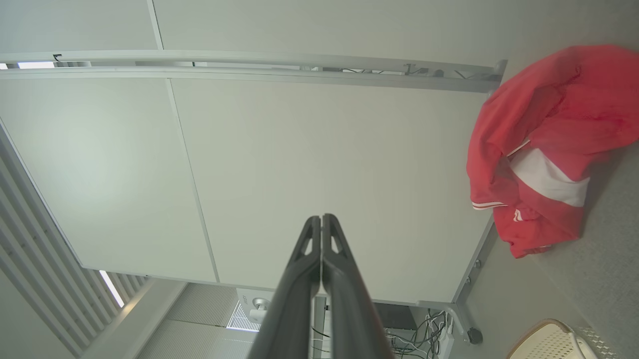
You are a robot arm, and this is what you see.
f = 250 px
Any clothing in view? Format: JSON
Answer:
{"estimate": true}
